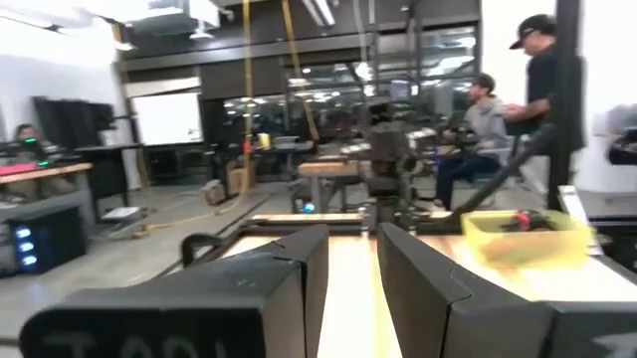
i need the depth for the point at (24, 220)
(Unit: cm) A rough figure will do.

281 cm.

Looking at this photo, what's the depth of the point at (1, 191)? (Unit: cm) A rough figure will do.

334 cm.

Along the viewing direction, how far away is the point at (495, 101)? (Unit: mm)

2670 mm.

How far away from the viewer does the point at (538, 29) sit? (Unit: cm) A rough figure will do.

202 cm.

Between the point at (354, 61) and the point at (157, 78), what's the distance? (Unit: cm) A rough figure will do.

307 cm.

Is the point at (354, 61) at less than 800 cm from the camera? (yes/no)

Yes.

